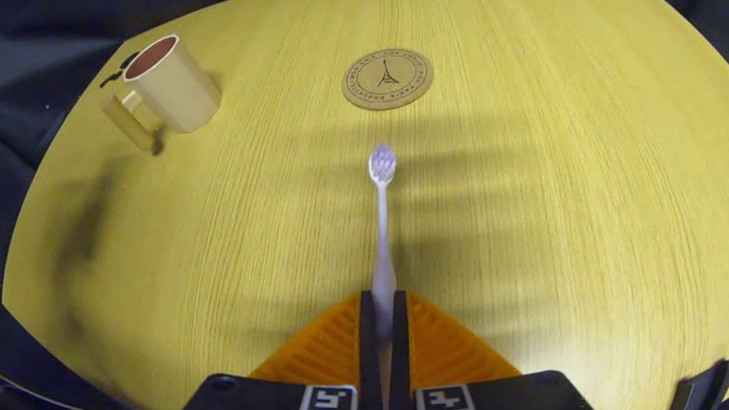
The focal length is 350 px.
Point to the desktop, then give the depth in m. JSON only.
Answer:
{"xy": [588, 185], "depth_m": 0.208}

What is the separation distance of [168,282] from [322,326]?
20.6 cm

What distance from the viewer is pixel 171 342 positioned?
0.753 feet

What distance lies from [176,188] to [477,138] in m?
0.28

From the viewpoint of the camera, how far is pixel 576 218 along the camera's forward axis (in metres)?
0.20

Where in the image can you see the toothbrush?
(382, 227)

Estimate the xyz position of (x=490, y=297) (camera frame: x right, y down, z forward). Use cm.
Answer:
(7.8, 6.9, 19.7)

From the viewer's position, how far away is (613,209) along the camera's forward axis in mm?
196

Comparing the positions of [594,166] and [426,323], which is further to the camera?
[594,166]

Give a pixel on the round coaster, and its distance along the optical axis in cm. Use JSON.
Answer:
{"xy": [387, 79], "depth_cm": 29.5}

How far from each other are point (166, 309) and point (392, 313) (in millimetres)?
218

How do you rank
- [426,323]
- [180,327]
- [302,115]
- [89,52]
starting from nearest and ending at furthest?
[426,323]
[180,327]
[302,115]
[89,52]

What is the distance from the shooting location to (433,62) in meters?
0.29

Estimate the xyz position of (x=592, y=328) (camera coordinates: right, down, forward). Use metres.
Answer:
(0.143, 0.098, 0.168)

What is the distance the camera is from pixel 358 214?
24.5 centimetres

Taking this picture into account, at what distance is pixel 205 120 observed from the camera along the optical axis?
1.085 ft

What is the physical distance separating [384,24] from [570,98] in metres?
0.23

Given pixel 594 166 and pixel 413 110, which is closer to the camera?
pixel 594 166

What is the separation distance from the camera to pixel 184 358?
221mm

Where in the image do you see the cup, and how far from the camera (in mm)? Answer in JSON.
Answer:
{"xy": [171, 85], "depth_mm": 276}

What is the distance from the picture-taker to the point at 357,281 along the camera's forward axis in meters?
0.22
